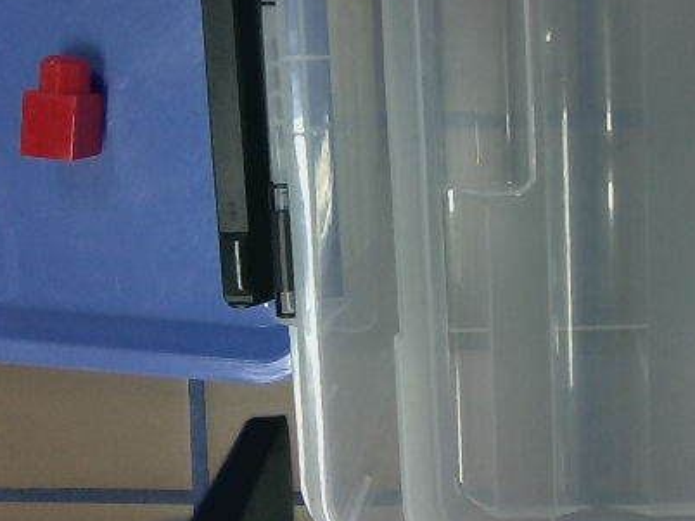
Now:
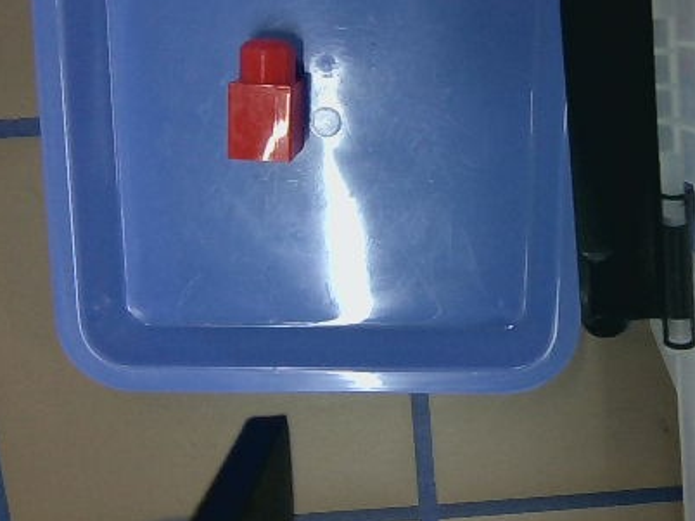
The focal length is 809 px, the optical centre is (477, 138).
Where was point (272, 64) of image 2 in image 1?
[65, 77]
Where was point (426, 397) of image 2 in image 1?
[201, 383]
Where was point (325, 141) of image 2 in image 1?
[119, 145]
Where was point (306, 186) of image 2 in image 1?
[101, 184]
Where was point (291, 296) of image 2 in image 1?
[81, 283]
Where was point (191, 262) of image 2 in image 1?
[1, 247]
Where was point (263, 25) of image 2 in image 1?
[71, 45]
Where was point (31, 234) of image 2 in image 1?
out of view
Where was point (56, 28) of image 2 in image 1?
out of view
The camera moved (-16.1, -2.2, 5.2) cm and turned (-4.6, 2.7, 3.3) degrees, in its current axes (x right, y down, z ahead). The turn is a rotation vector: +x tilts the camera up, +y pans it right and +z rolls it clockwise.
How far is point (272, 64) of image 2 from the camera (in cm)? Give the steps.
Match in image 1: (65, 77)
Lens distortion: small
With the camera's turn undone = (65, 77) rotated by (4.6, -2.7, -3.3) degrees = (7, 35)
Shift in x = 7 − 272 = -265 px
Pixels from centre = 7 − 477 = -470 px
Depth = (focal length × move right − pixels from centre × move ahead) / shift = (809 × (-16.1) − (-470) × 5.2) / (-265) = (-13024.9 − (-2444)) / (-265) = -10580.9 / (-265) = 39.9 cm
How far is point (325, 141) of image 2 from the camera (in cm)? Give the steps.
Match in image 1: (119, 145)
Lens distortion: small
With the camera's turn undone = (119, 145) rotated by (4.6, -2.7, -3.3) degrees = (71, 102)
Shift in x = 71 − 325 = -254 px
Pixels from centre = 71 − 477 = -406 px
Depth = (focal length × move right − pixels from centre × move ahead) / shift = (809 × (-16.1) − (-406) × 5.2) / (-254) = (-13024.9 − (-2111.2)) / (-254) = -10913.7 / (-254) = 43.0 cm
